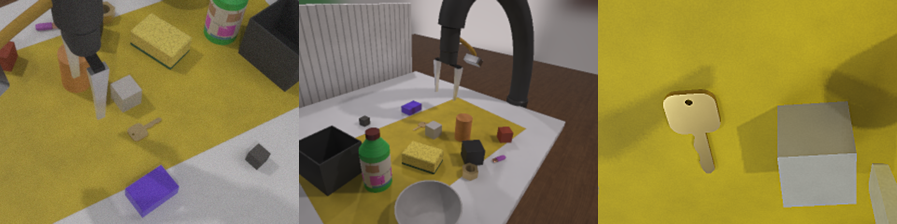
Q1. Can you tell how far the point at (687, 53) is from the camera?
A1. Approximately 237 mm

Q2. I'm trying to figure out if the point at (674, 27) or the point at (685, 175) is closer to the camera. Which?
A2. The point at (674, 27)

Q3. The key @ (695, 120) and the point at (675, 202): which is further from the camera?
A3. The point at (675, 202)

Q4. Which is closer to the camera if you compare the point at (635, 195) and the point at (703, 58)?
A4. The point at (703, 58)

